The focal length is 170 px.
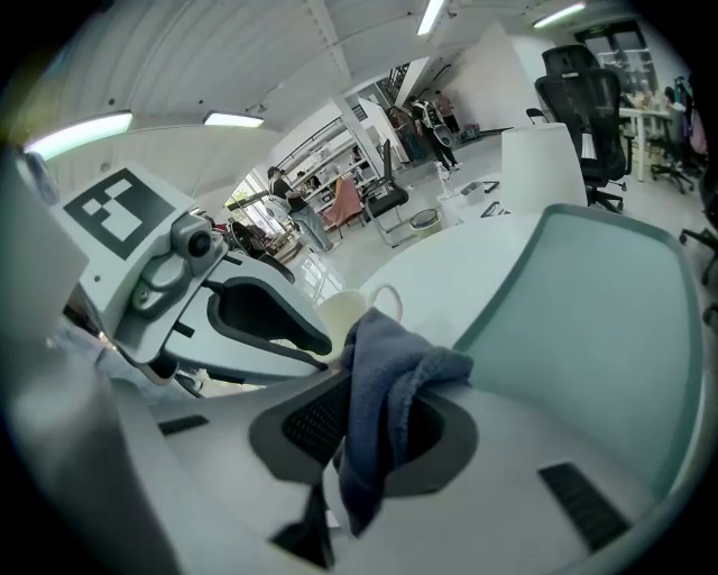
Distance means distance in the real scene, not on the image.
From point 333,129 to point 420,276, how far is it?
395.4 centimetres

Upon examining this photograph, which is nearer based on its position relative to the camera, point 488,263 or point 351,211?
point 488,263

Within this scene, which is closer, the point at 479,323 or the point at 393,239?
the point at 479,323

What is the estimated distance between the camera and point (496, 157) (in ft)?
7.09

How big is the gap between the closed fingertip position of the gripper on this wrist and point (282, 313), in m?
0.07

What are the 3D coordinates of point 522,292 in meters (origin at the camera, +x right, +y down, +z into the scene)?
(0.178, 0.007, 0.150)

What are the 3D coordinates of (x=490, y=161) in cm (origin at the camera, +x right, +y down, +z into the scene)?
(224.2, -221.5, 217.2)

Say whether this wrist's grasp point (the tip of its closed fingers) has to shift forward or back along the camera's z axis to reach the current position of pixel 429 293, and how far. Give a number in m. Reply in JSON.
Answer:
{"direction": "forward", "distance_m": 0.122}

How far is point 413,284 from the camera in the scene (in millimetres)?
260

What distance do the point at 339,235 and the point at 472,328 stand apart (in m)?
3.12

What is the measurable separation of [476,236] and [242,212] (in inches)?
224.91

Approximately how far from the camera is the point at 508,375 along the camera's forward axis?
0.11 m

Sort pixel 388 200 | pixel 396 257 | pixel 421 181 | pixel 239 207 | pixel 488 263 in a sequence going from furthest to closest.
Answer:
pixel 239 207
pixel 421 181
pixel 388 200
pixel 396 257
pixel 488 263

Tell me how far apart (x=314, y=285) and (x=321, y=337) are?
87.88 inches

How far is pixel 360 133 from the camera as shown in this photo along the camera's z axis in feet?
8.91

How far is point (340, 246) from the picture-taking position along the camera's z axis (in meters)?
2.73

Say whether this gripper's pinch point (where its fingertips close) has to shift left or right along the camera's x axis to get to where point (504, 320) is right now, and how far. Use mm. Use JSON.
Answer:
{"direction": "right", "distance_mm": 152}

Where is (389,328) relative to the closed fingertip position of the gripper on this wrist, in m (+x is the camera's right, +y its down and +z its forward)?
(0.024, -0.025, 0.002)

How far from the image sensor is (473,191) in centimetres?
71.2

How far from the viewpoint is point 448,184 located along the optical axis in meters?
0.90

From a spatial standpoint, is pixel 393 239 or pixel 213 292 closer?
pixel 213 292

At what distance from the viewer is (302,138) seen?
3165 mm

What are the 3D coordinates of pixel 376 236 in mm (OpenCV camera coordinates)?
(163, -672, 2239)

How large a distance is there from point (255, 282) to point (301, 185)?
400.1 centimetres

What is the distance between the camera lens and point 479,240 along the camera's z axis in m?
0.24

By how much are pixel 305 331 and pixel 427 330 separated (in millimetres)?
139

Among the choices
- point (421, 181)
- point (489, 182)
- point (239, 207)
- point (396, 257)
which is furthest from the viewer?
point (239, 207)
